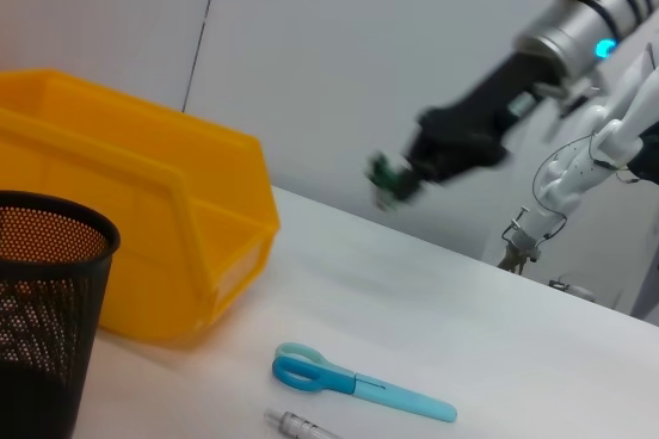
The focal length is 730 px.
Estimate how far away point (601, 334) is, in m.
0.69
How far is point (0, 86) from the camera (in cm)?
51.4
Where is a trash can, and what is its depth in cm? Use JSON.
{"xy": [35, 354], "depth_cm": 31.9}
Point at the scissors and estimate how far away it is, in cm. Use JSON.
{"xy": [300, 366], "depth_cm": 46.7}
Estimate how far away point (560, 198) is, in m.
1.86
